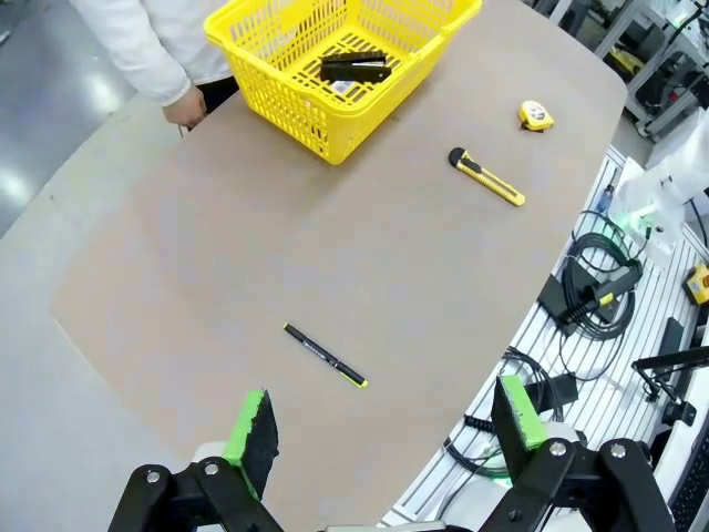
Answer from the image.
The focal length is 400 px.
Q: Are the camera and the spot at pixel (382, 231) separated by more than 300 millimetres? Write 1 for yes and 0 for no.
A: 1
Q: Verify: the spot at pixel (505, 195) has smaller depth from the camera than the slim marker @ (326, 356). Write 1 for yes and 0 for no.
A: 0
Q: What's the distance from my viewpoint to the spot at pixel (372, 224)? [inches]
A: 22.9 inches
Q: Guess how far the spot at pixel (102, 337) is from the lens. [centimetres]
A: 49.6 centimetres
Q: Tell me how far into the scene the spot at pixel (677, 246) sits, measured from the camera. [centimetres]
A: 82.0 centimetres
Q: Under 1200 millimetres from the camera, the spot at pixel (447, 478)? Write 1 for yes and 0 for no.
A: 1
